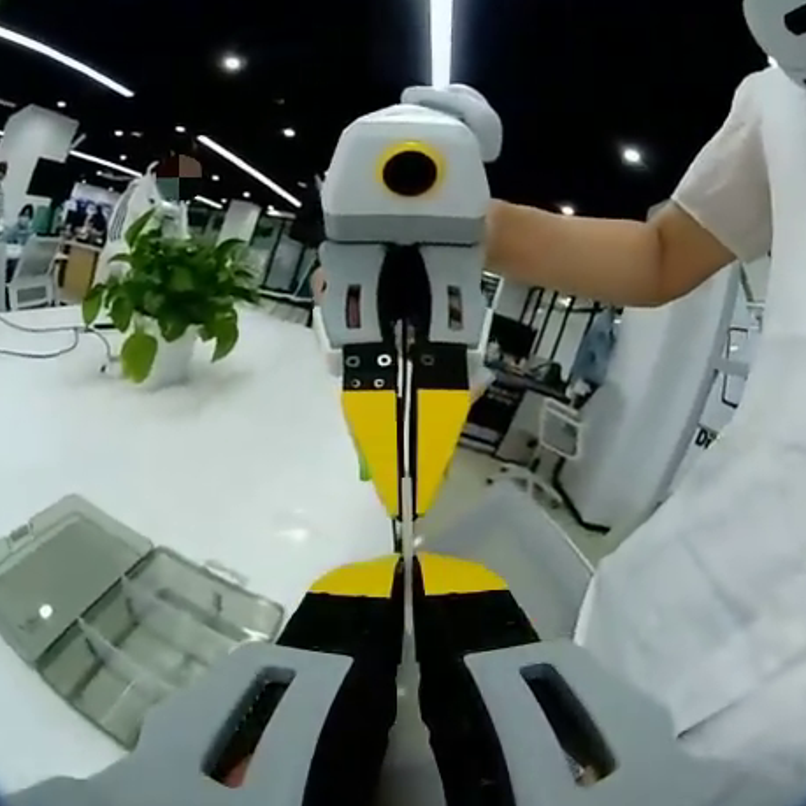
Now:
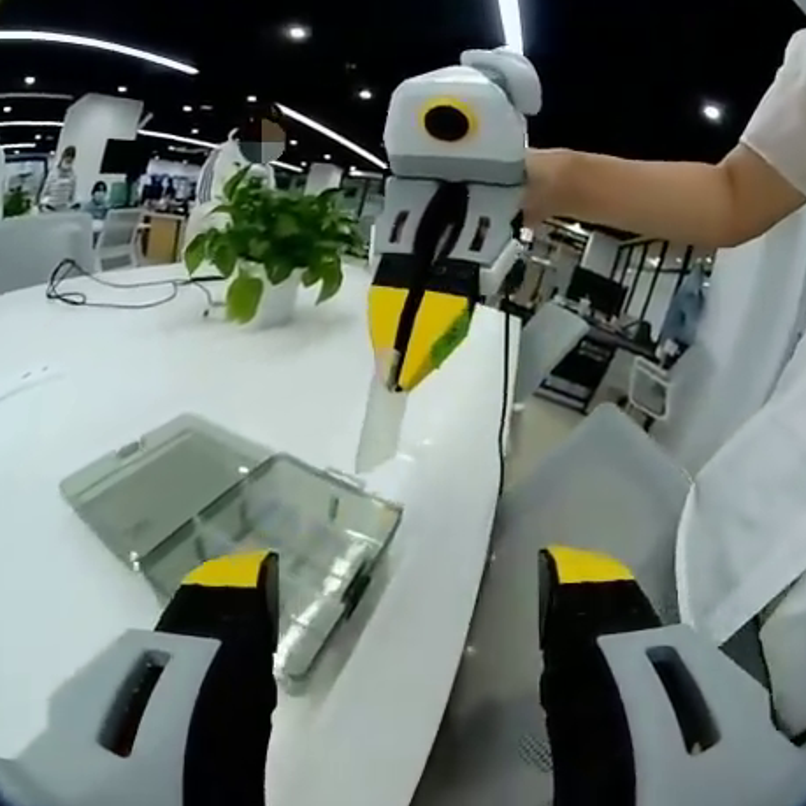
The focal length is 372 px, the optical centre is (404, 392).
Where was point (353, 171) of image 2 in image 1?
[271, 210]
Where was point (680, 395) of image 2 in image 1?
[591, 436]
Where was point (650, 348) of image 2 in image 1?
[560, 389]
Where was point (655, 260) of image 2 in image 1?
[566, 300]
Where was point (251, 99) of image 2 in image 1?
[180, 129]
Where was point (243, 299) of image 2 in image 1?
[137, 357]
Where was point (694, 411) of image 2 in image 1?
[607, 448]
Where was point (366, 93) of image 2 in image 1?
[289, 131]
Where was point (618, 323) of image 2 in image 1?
[528, 366]
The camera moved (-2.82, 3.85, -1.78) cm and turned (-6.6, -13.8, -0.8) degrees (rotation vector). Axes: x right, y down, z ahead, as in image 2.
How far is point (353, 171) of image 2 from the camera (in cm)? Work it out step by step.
Match in image 1: (271, 210)
Lens distortion: too large to triangulate
Depth by eye ~ 476.2 cm
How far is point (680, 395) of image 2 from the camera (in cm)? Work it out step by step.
Match in image 1: (591, 436)
Lens distortion: too large to triangulate
Depth by eye ~ 209.6 cm
